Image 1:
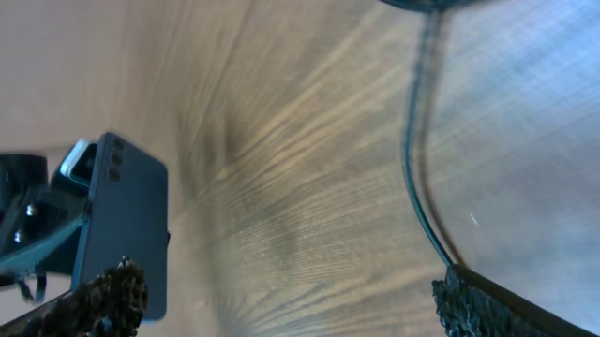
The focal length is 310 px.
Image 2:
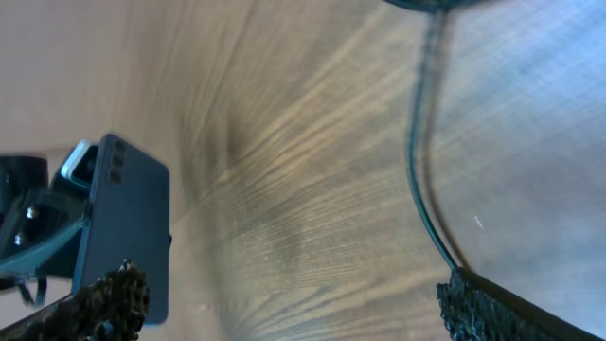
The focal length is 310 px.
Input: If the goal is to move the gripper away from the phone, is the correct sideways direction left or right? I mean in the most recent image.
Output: right
